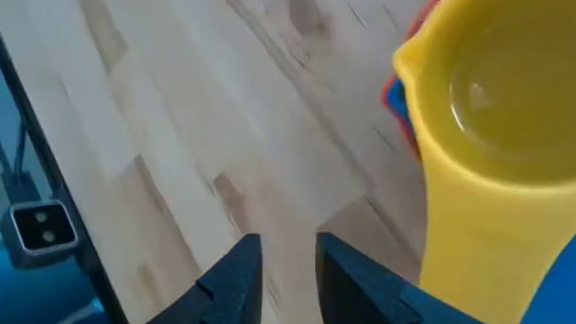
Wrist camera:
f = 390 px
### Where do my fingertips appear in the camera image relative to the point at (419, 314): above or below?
above

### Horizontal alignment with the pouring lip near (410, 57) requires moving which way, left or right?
right

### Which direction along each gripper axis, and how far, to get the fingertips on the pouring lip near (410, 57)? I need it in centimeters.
4.1 cm right, 4.9 cm up, 4.0 cm forward

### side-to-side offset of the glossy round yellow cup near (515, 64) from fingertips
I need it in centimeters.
8.1 cm right

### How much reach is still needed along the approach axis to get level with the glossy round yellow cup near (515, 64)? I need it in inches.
1.9 in

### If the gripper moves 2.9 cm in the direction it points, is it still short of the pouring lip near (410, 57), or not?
yep

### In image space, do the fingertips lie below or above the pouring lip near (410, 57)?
below

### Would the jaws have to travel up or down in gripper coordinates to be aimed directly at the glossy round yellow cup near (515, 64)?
up

